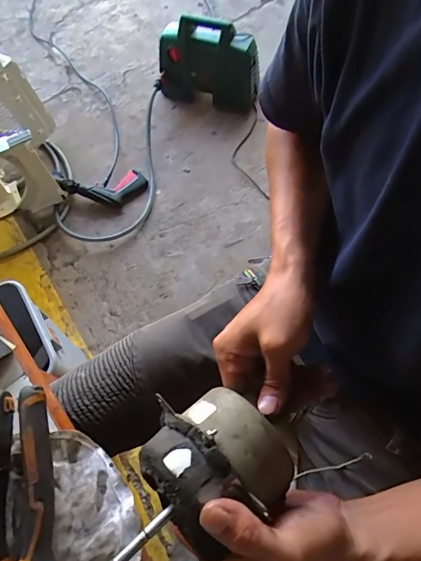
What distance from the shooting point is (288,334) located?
337 millimetres

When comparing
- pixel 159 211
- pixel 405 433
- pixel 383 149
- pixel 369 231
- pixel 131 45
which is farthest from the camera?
pixel 131 45

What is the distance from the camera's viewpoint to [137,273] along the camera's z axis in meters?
1.230

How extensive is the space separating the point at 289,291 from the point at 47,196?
3.701ft

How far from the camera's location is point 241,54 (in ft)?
4.366

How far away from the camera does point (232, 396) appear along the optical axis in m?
0.315

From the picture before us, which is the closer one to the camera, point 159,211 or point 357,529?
point 357,529

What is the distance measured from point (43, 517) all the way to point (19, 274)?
1048 millimetres

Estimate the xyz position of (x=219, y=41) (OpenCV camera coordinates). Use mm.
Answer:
(31, -792, 1324)

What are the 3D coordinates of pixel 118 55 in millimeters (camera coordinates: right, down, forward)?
(-386, -943, 1677)

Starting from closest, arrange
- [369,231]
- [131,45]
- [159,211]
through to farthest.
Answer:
[369,231] < [159,211] < [131,45]

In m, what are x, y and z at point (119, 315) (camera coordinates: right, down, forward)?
(-0.265, 0.104, 1.168)

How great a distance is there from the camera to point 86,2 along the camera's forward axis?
5.952ft

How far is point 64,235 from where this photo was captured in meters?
1.295

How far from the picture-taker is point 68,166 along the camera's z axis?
1354 mm

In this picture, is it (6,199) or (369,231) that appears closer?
(369,231)

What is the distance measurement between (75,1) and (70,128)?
798mm

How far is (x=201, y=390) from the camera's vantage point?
49.7 cm

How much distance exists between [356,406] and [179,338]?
230mm

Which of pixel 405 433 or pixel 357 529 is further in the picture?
pixel 405 433

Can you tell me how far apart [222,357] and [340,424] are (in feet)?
0.693

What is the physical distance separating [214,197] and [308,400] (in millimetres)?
1071

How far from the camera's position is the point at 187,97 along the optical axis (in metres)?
1.463
